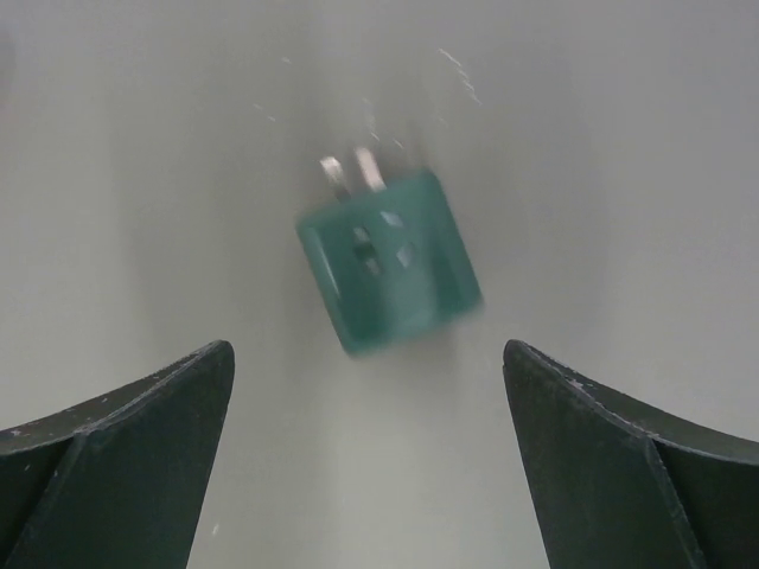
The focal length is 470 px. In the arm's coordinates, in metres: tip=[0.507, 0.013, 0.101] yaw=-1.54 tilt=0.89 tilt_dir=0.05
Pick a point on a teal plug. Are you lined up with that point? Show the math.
Teal plug: at (383, 248)
Where the gripper would land if it went straight down: (369, 343)
Error right in the picture ≈ 0.005 m
Error up in the picture ≈ 0.036 m
Picture right, in the arm's axes = (cos(yaw), sin(yaw)) = (cos(-1.54), sin(-1.54)) = (0.031, -1.000)
Picture up, in the arm's axes = (-sin(yaw), cos(yaw)) = (1.000, 0.031)
Move = error right × picture right + error up × picture up = 0.005 × (0.031, -1.000) + 0.036 × (1.000, 0.031) = (0.036, -0.004) m
New position = tip + move = (0.507, 0.013) + (0.036, -0.004) = (0.543, 0.009) m
Length of the move = √(0.036² + (-0.004)²) = 0.036 m
Lined up (within 0.02 m)? 0.036 ≥ 0.02, so no
